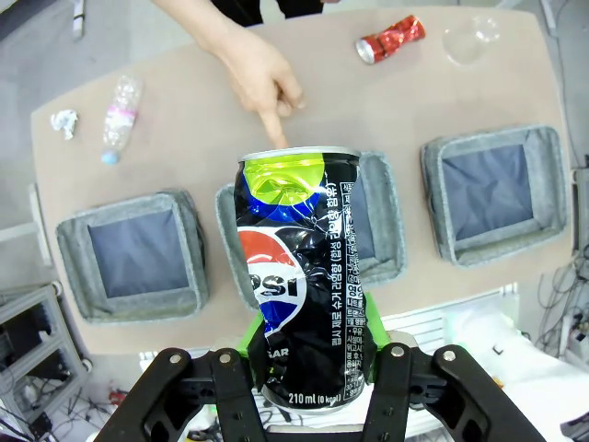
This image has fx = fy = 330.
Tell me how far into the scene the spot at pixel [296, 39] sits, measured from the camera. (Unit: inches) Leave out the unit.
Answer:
21.5
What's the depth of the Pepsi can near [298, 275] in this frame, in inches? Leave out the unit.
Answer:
4.7
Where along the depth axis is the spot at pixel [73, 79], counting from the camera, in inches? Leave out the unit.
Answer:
54.9
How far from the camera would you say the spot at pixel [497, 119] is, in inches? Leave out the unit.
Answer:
22.1
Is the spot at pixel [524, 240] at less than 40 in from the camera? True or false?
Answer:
True.
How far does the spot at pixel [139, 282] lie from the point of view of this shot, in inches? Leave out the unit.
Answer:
24.6
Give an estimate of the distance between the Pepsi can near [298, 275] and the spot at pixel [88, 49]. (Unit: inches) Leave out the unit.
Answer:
76.7
